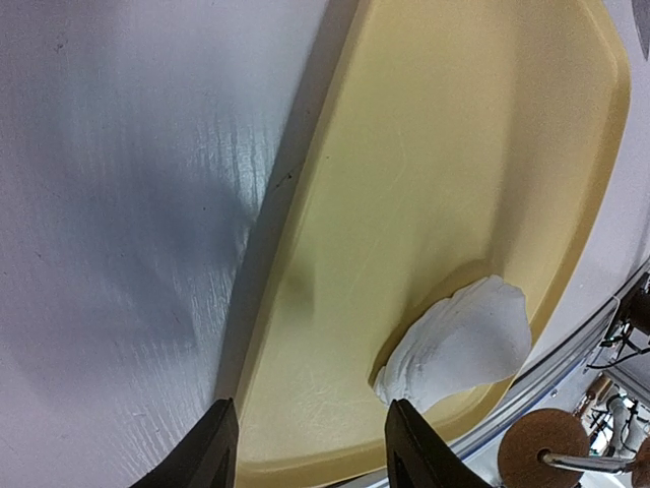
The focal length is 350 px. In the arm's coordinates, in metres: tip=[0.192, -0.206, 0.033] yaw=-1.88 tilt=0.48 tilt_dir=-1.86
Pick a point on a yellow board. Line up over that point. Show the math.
Yellow board: at (461, 158)
Going straight down, the gripper lands at: (271, 340)
Gap right in the image ~ 0.084 m
Gap up in the image ~ 0.060 m
Image right, in the arm's axes = (cos(yaw), sin(yaw)) = (cos(-1.88), sin(-1.88)) = (-0.304, -0.953)
Image up, in the arm's axes = (-sin(yaw), cos(yaw)) = (0.953, -0.304)
Move = gap right * image right + gap up * image up = 0.084 * (-0.304, -0.953) + 0.060 * (0.953, -0.304) = (0.032, -0.098) m
Target = tip + move = (0.192, -0.206) + (0.032, -0.098) = (0.224, -0.304) m
Distance to move = sqrt(0.032**2 + (-0.098)**2) = 0.103 m
Already lined up (within 0.02 m)? 0.103 >= 0.02, so no
